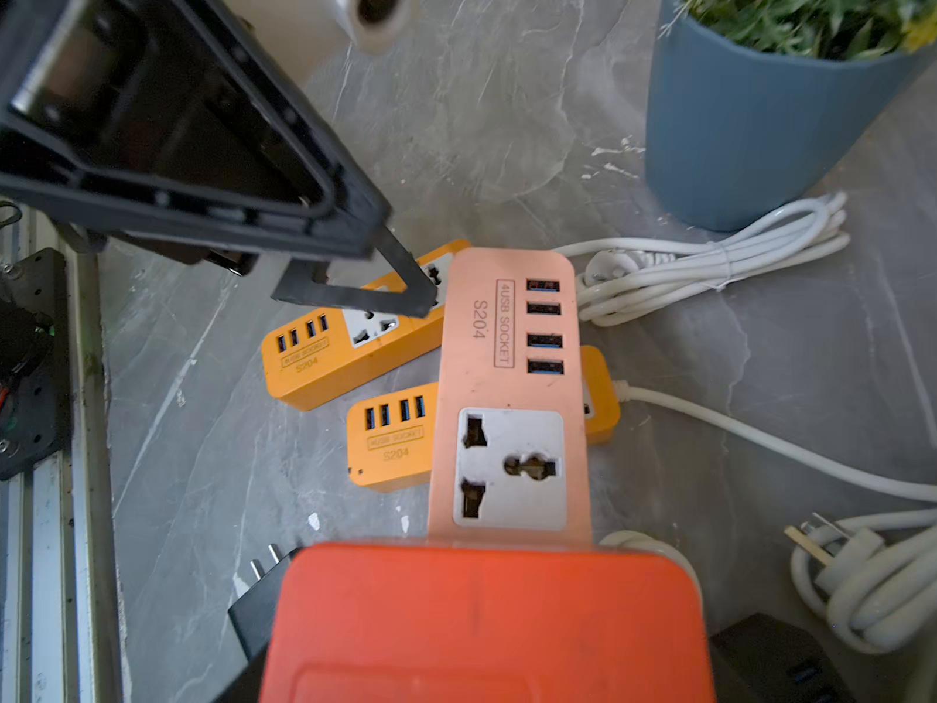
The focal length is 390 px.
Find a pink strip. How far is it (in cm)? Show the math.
Location: (506, 365)
Edges: (438, 394), (582, 399)
Apparent size = sqrt((582 - 438)^2 + (399 - 394)^2) = 144 px
Real size ≈ 4.0 cm
Distance from the camera = focal length * real size / apparent size = 390 * 4.0 / 144 = 10.8 cm
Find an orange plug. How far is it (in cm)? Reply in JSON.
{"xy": [399, 442], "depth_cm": 22.8}
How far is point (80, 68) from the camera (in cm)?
7.3
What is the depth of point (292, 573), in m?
0.061
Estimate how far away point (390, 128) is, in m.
0.379
